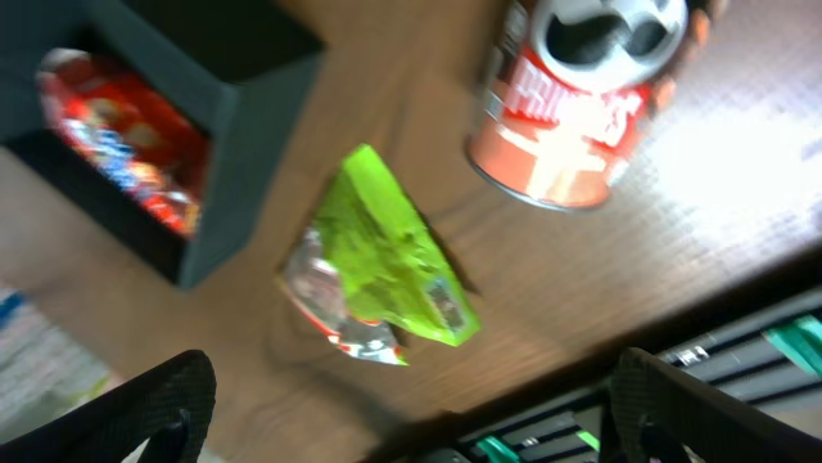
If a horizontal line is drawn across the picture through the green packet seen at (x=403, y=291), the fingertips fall below it.
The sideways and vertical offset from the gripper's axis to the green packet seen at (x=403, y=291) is 3mm left and 72mm down.
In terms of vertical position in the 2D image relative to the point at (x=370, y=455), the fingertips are further up.
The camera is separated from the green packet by 261mm.
